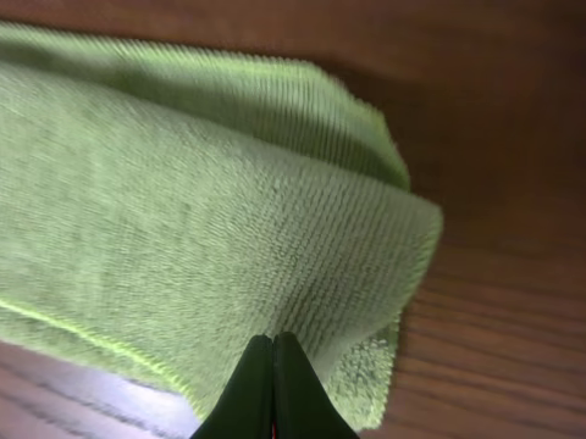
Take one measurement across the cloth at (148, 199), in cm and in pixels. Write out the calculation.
Actual size: about 12.1 cm
Edges: (125, 375), (170, 45)
Apparent size = sqrt((170 - 125)^2 + (375 - 45)^2) = 333 px
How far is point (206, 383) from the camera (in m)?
0.13
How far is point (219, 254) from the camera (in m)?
0.12
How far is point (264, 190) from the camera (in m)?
0.11
